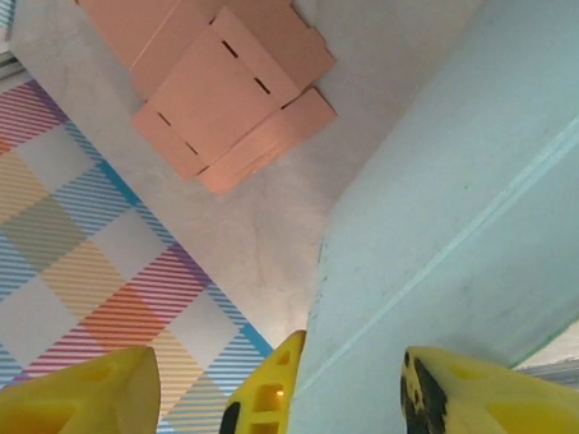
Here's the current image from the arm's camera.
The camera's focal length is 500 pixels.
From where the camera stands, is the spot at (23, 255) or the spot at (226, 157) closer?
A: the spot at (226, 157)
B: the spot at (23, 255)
A

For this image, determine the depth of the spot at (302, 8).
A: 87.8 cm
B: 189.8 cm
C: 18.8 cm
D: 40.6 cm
D

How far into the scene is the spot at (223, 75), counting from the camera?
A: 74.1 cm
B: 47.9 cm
B

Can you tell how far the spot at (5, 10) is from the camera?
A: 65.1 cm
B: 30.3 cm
A

